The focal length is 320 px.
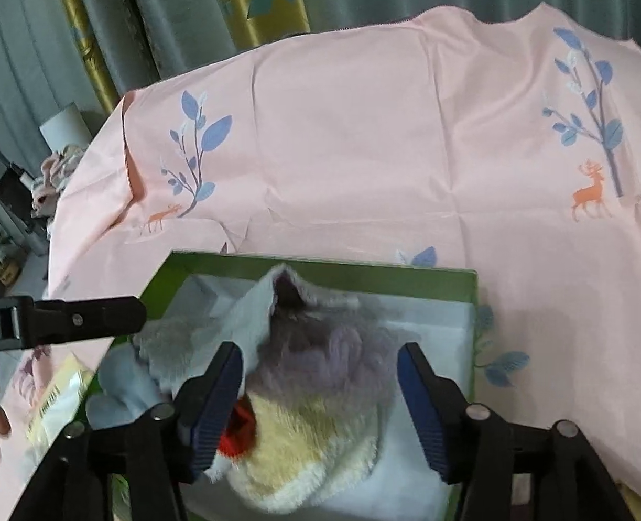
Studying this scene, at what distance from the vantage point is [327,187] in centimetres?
40.8

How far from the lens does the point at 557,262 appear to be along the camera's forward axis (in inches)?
9.87

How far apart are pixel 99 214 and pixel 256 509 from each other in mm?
561

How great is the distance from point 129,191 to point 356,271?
0.48 metres

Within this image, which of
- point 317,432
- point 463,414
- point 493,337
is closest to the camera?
point 463,414

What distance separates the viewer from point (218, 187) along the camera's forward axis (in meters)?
0.47

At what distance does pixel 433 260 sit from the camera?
297 mm

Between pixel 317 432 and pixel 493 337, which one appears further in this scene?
pixel 493 337

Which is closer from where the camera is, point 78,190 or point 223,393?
point 223,393

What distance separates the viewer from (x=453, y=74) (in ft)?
1.06

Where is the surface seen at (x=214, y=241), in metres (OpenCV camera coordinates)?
(-0.134, -0.024, 0.391)

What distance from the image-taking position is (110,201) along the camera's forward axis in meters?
0.50

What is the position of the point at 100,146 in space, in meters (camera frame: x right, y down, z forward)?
(-0.422, -0.222, 0.486)

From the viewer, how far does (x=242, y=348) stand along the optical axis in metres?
0.14

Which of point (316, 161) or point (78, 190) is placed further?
point (78, 190)

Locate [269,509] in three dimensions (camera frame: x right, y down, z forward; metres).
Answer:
(-0.032, 0.154, 0.154)

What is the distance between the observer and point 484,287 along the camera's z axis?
0.26 meters

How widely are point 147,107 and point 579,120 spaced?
656 millimetres

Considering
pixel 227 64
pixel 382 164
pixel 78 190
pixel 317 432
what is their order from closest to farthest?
pixel 317 432 < pixel 382 164 < pixel 227 64 < pixel 78 190

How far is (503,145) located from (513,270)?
166mm

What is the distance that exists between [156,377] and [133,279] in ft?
0.83

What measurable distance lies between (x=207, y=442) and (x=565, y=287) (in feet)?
0.99

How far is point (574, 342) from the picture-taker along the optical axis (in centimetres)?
19.7
